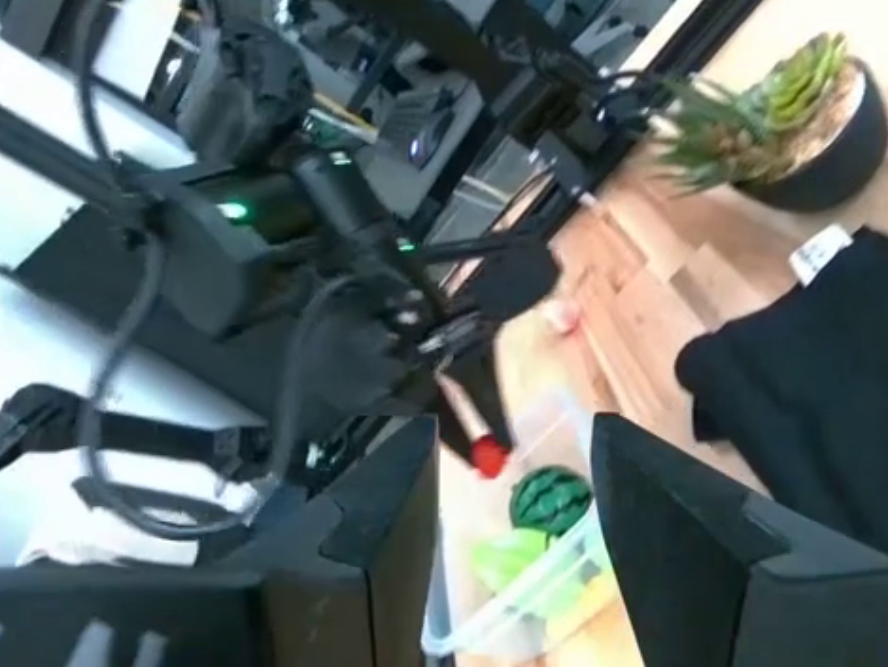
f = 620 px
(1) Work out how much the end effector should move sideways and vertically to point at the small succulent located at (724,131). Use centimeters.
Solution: 15.3 centimeters right and 3.9 centimeters up in the tool frame.
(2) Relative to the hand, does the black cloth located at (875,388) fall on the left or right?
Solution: It's right for the black cloth.
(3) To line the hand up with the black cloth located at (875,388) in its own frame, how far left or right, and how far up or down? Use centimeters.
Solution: The sideways and vertical offset from the gripper's axis to the black cloth located at (875,388) is 19.9 centimeters right and 8.0 centimeters down.
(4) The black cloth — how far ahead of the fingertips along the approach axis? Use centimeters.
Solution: Estimated 18.6 centimeters.
